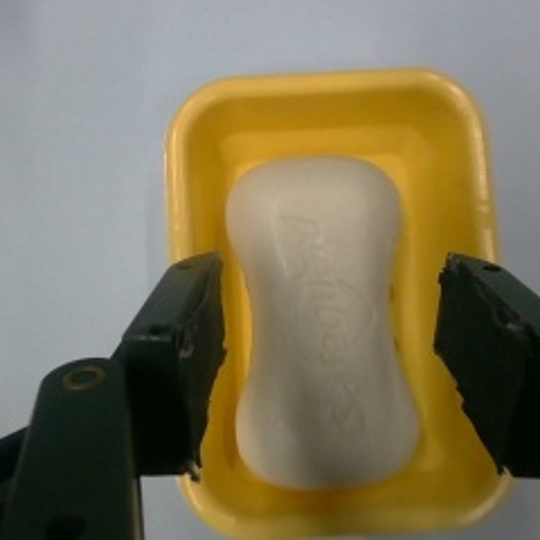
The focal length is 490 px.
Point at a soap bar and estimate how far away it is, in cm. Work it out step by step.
Pixel: (327, 421)
Edge pixels: (313, 157), (330, 487)
Apparent size = √((330 − 313)² + (487 − 157)²) = 330 px
Physical size ≈ 8.9 cm
Depth = focal length × physical size ÷ apparent size = 490 × 8.9 ÷ 330 = 13.2 cm
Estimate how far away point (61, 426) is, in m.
0.060
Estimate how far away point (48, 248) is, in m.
0.171
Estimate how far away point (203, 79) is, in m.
0.176
